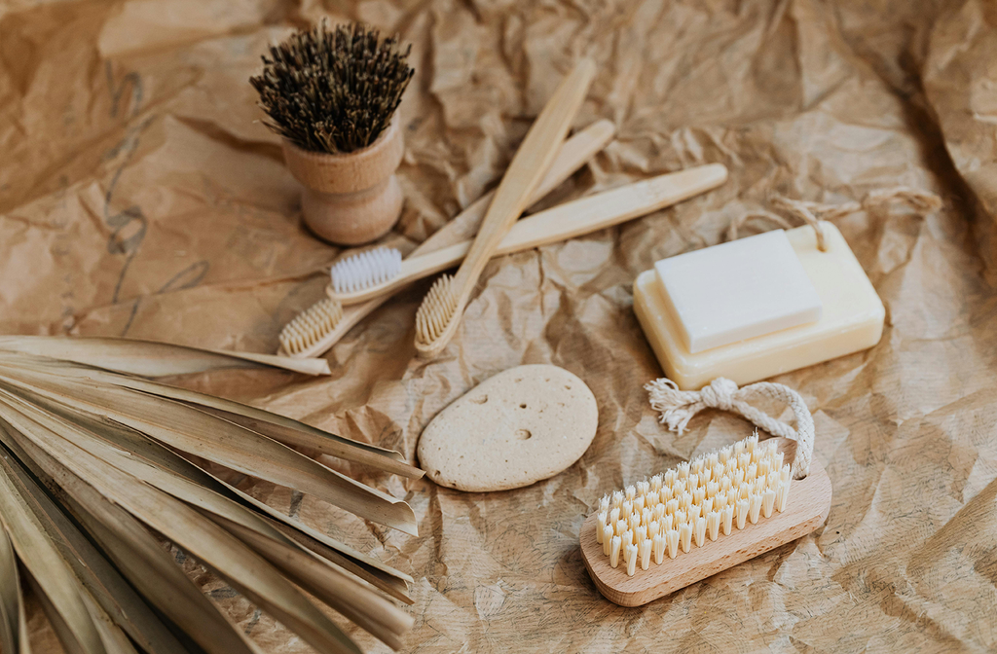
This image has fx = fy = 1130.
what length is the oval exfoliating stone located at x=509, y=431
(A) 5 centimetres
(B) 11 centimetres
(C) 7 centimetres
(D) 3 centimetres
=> (C)
